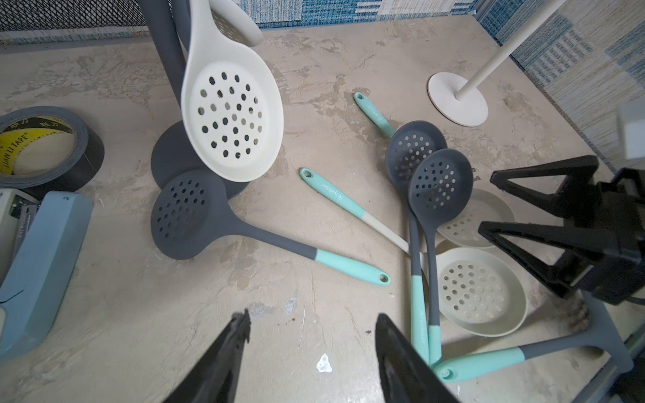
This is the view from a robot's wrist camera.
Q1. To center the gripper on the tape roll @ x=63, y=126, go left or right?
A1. I'd say left.

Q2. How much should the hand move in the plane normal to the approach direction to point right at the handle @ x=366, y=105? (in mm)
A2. The alignment correction needed for the handle @ x=366, y=105 in the gripper frame is 98 mm right and 40 mm up.

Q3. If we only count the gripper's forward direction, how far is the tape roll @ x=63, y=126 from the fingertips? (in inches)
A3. About 9.0 in along the axis.

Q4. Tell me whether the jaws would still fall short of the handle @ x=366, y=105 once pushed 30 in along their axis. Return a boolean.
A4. False

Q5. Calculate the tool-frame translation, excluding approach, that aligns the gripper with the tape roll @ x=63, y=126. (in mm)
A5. The gripper should go 313 mm left and 32 mm up.

